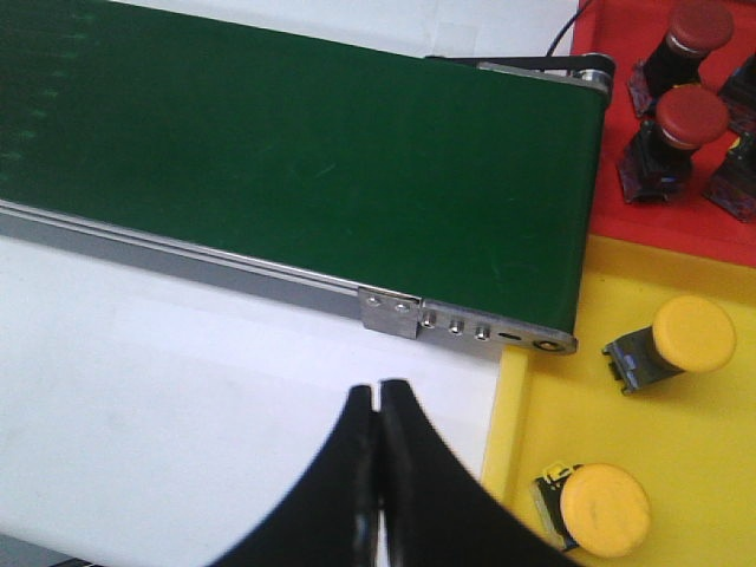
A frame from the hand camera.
[request] Relative to the red button located at column 691, row 112, is steering to the right a move toward or away from it?
[reply] toward
[request] For a grab at the centre of this view, which way would the grab be too far relative to the red tray located at column 626, row 30, right or left?
[reply] left
